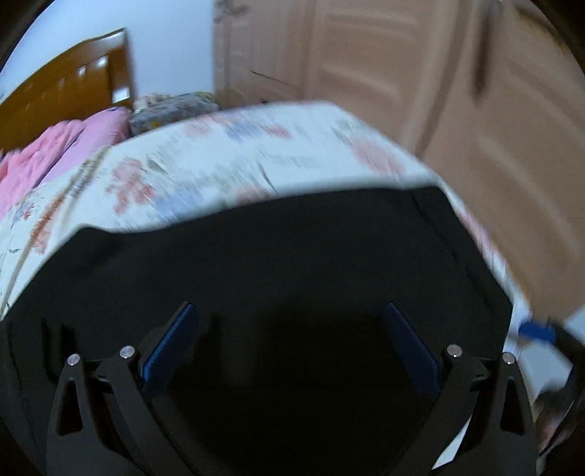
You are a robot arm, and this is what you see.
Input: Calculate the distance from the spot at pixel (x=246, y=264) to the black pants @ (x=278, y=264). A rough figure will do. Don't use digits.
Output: Two centimetres.
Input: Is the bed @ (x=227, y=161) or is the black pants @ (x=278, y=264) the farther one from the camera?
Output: The bed.
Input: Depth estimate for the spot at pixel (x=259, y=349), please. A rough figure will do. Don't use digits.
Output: Twelve centimetres.
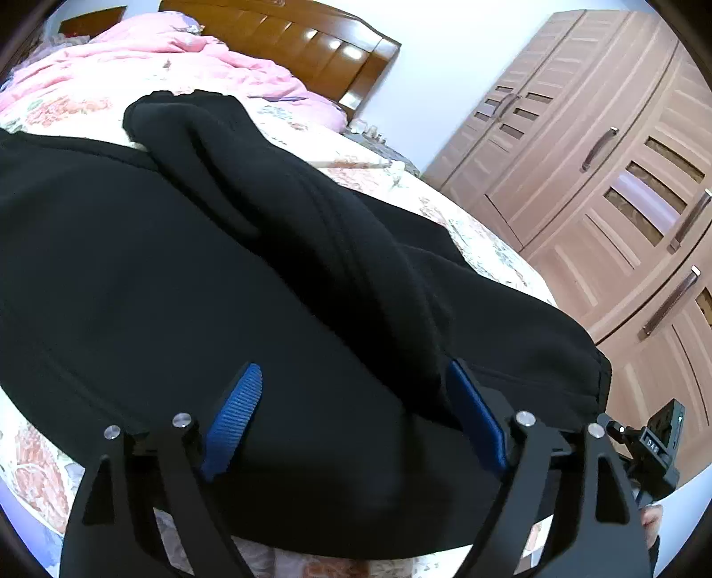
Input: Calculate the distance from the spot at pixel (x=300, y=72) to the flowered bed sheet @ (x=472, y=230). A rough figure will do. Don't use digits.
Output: One hundred forty-four centimetres.
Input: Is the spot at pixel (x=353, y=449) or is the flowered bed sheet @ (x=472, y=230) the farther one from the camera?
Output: The flowered bed sheet @ (x=472, y=230).
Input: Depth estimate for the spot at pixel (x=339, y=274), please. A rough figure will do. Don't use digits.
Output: Fifteen centimetres.
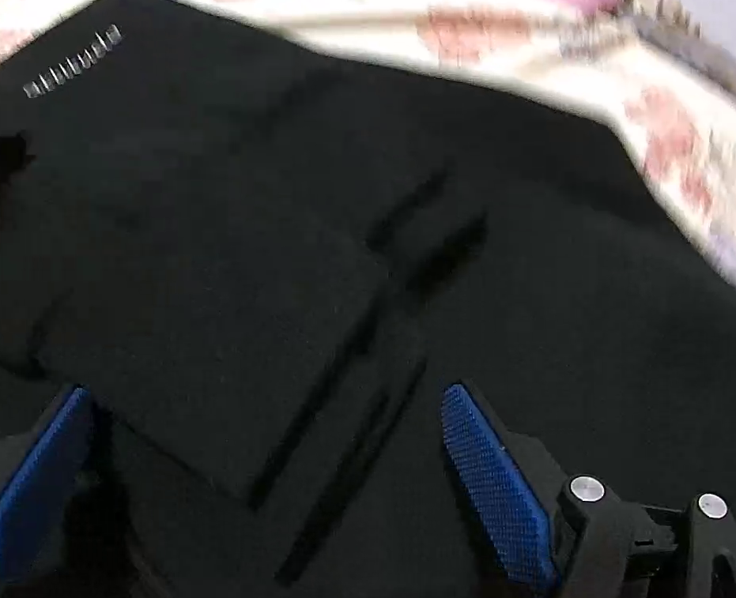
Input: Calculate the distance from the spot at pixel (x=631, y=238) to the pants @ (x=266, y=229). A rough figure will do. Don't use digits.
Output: Fourteen centimetres.
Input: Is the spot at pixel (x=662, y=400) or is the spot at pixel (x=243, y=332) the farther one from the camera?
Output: The spot at pixel (x=662, y=400).
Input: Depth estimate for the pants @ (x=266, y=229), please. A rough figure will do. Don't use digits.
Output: Thirteen centimetres.
